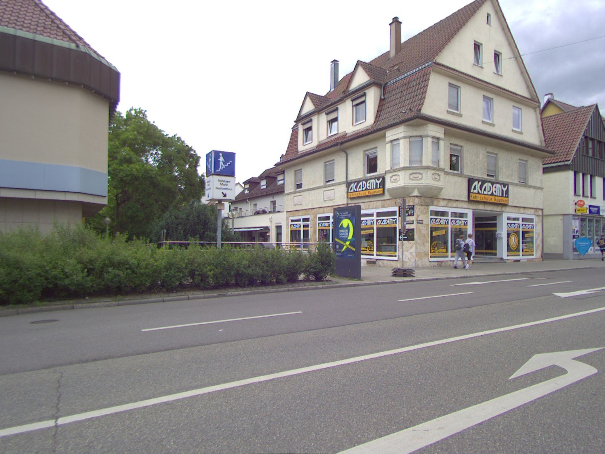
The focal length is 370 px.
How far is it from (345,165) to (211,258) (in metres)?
14.6

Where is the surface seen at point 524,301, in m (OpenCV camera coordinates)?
(5.06, 1.63, 8.67)

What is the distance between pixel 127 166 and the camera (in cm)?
3088

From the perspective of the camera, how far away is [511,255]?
23717mm

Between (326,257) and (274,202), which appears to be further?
(274,202)

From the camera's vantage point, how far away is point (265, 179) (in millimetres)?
40553

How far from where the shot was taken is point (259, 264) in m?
10.9

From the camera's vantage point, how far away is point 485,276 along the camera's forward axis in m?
14.6

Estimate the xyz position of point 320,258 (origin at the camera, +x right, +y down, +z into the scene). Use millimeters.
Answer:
(562, 996, 12109)

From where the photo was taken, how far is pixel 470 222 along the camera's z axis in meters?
24.7

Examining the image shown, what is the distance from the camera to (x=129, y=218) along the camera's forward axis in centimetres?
3107

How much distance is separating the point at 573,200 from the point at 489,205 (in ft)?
34.8

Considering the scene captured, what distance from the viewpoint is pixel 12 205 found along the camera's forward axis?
1315 cm

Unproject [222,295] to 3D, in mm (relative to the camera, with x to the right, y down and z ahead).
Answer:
(-2104, 1736, 9716)

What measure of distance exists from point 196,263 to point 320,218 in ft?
52.7

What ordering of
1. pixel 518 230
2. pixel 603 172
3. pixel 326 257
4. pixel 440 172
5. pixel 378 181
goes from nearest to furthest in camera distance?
pixel 326 257
pixel 440 172
pixel 378 181
pixel 518 230
pixel 603 172

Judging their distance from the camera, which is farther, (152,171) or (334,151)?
(152,171)

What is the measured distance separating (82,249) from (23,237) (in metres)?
1.35

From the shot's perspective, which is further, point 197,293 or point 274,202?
point 274,202

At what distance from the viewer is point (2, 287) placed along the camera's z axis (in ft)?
25.1

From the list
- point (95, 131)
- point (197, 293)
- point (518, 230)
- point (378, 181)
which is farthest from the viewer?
point (518, 230)

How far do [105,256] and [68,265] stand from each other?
2.56ft

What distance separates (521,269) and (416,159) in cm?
702
